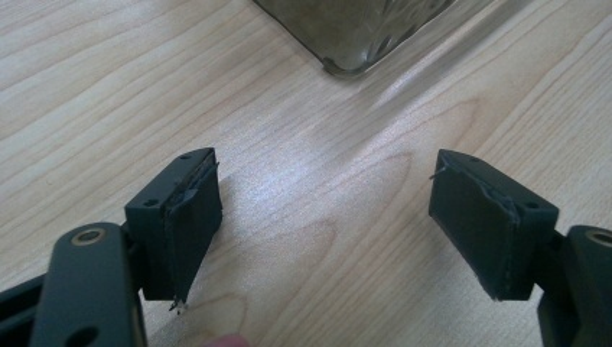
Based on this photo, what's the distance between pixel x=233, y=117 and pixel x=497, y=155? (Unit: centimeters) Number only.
10.3
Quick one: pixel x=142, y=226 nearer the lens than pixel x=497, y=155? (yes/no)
Yes
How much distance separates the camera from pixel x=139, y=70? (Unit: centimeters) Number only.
12.5
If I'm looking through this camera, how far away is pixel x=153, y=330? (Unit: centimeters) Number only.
9.5
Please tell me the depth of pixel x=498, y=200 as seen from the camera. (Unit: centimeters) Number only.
6.9
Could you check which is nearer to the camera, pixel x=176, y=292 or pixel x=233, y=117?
pixel x=176, y=292
